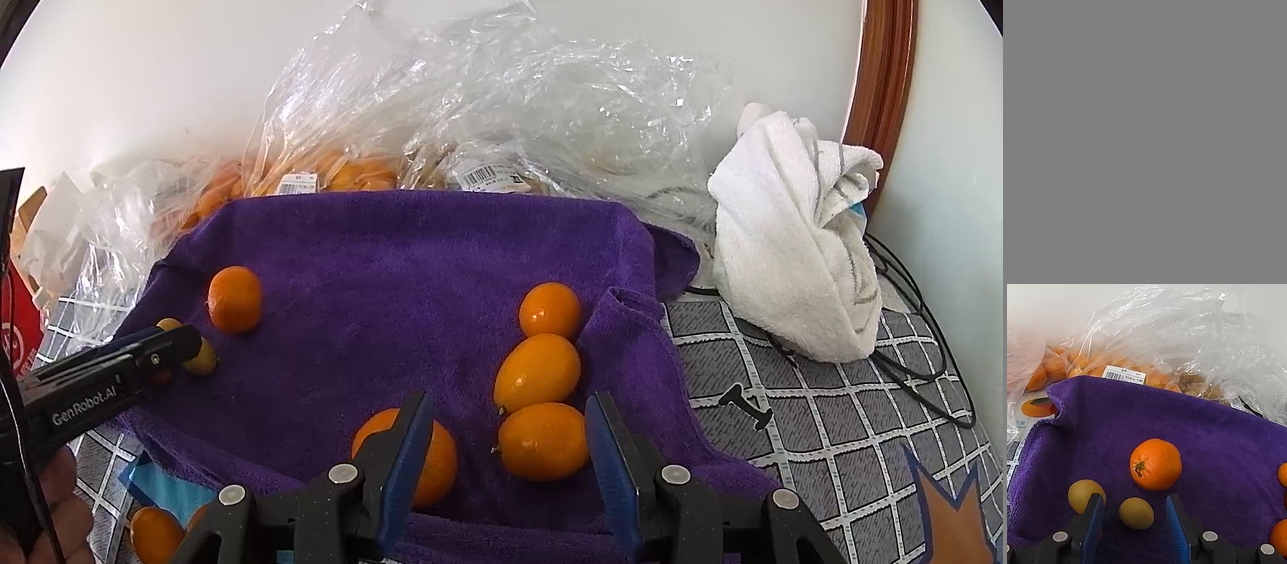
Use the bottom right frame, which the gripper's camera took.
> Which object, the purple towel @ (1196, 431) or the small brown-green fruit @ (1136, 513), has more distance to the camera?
purple towel
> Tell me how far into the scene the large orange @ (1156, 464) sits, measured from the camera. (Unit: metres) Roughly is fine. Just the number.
0.14
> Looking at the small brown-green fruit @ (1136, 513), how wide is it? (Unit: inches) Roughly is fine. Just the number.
1
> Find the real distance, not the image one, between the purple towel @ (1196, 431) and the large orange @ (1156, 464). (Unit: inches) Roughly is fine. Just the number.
5
